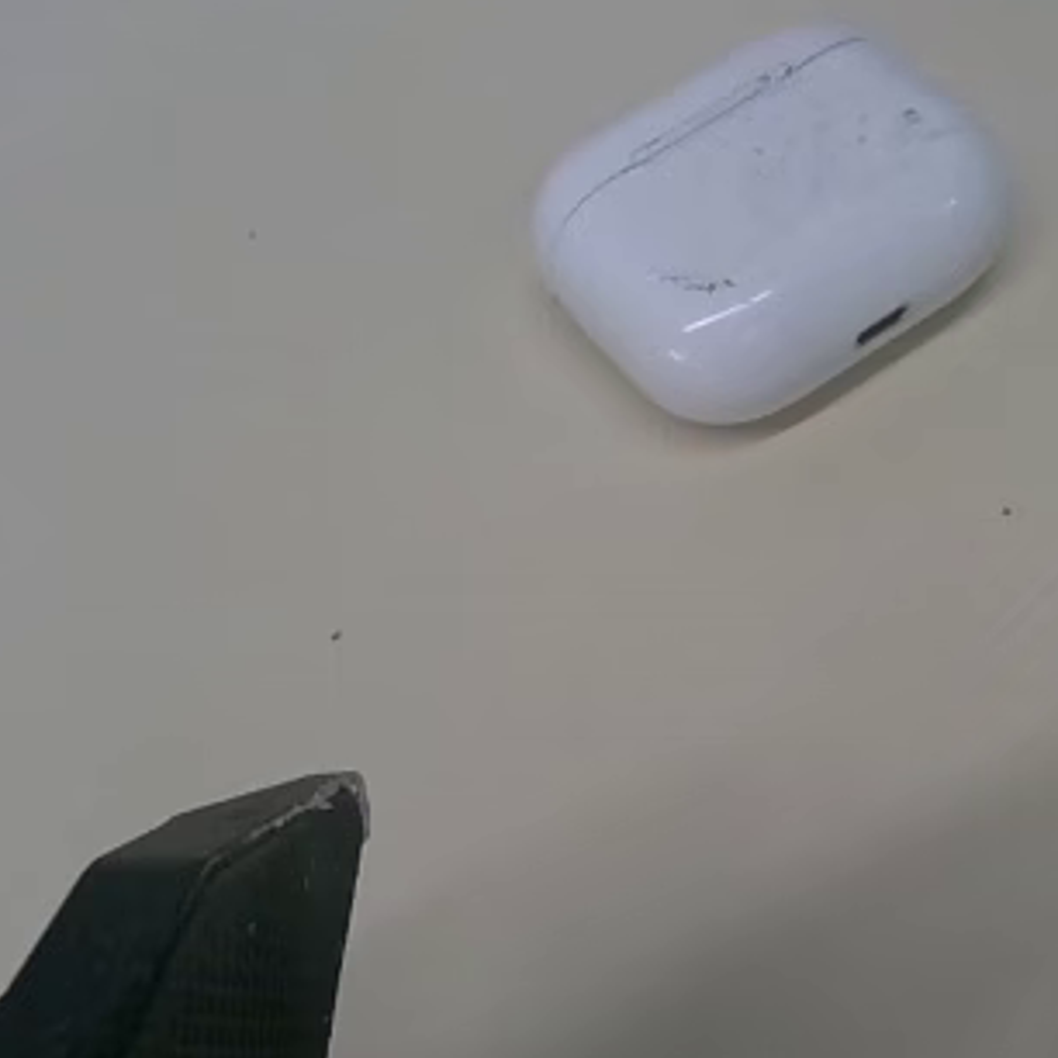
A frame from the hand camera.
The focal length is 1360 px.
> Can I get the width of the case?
50 millimetres
